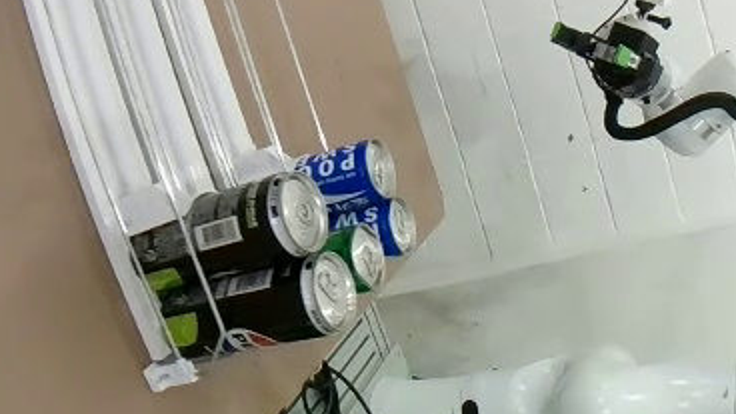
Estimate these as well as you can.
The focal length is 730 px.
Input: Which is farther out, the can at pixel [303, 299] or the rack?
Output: rack
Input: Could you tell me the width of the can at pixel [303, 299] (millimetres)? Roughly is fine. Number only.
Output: 49
